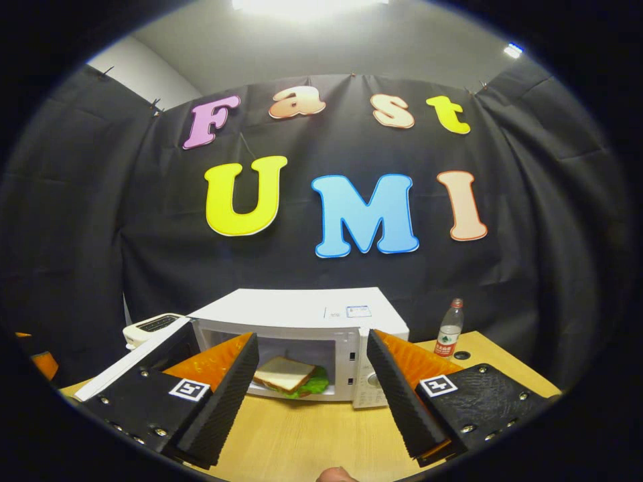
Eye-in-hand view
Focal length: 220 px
Seen from the camera, the point at column 414, row 205 lies at a depth of 658 millimeters.
The real-world distance between the plastic bottle at column 449, row 331 and the point at column 221, row 251 is approximately 734 millimeters.
The picture puts the plastic bottle at column 449, row 331 at a depth of 424 millimeters.
